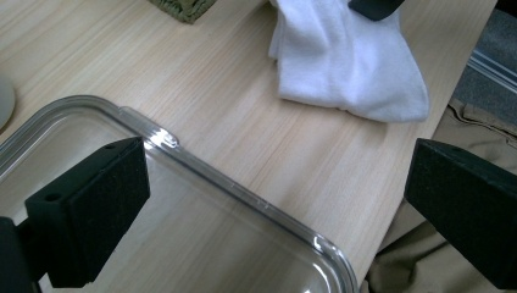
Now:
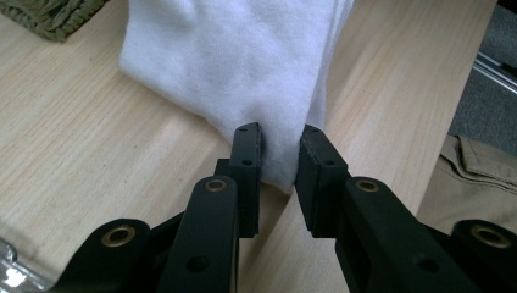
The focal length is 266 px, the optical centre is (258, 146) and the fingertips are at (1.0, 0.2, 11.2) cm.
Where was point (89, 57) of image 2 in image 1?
[208, 34]
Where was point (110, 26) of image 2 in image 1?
[219, 15]
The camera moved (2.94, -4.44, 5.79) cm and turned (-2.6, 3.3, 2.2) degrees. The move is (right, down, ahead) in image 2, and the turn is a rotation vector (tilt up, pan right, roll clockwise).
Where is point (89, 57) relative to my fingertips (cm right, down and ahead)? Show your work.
In image 1: (208, 34)
Lens distortion: small
Without the rotation = (208, 34) rotated by (2.6, -3.3, -2.2) degrees = (186, 20)
Parallax in x = 186 - 89 = 97 px
Pixels from centre = 186 - 258 = -72 px
Depth = (focal length * move right - pixels from centre * move ahead) / parallax = (266 * 2.94 - (-72) * 5.79) / 97 = (782.04 - (-416.88)) / 97 = 1198.92 / 97 = 12.4 cm
Right of the camera = (x - centre x) * depth / focal length = (89 - 258) * 12.4 / 266 = -7.9 cm
Down from the camera = (y - centre y) * depth / focal length = (57 - 146) * 12.4 / 266 = -4.1 cm
From the fingertips = (right, down, depth) - fingertips = (-7.9, -4.1, 12.4) - (1.0, 0.2, 11.2) = (-8.9, -4.3, 1.2) cm
Between the fingers? no
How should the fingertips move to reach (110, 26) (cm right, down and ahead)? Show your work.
In image 1: (219, 15)
Lens distortion: small
Without the rotation = (219, 15) rotated by (2.6, -3.3, -2.2) degrees = (197, 0)
Parallax in x = 197 - 110 = 87 px
Pixels from centre = 197 - 258 = -61 px
Depth = (focal length * move right - pixels from centre * move ahead) / parallax = (266 * 2.94 - (-61) * 5.79) / 87 = (782.04 - (-353.19)) / 87 = 1135.23 / 87 = 13.0 cm
Right of the camera = (x - centre x) * depth / focal length = (110 - 258) * 13.0 / 266 = -7.2 cm
Down from the camera = (y - centre y) * depth / focal length = (26 - 146) * 13.0 / 266 = -5.9 cm
From the fingertips = (right, down, depth) - fingertips = (-7.2, -5.9, 13.0) - (1.0, 0.2, 11.2) = (-8.2, -6.1, 1.8) cm
Between the fingers? no
